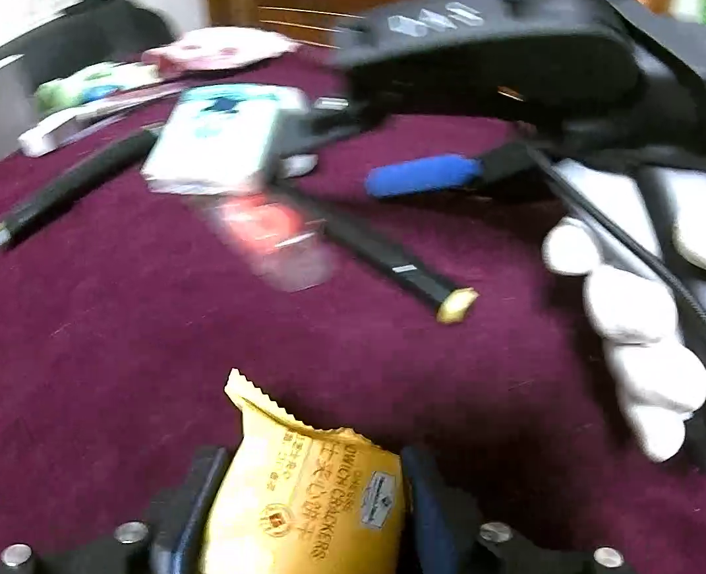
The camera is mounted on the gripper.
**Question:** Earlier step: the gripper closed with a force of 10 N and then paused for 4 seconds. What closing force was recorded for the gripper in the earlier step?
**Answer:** The recorded closing force was 10 N.

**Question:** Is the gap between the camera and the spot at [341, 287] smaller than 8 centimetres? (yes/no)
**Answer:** no

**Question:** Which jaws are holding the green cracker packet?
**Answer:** The packet is yellow-gold, not green; the black gripper jaws at the bottom edge are around it.

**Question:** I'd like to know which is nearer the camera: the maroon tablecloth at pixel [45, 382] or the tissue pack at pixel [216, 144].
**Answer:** the maroon tablecloth

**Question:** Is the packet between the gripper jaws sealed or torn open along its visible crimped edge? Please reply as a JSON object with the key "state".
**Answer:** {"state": "sealed"}

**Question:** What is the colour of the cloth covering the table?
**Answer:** Dark maroon

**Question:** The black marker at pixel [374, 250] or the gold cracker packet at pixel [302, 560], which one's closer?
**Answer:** the gold cracker packet

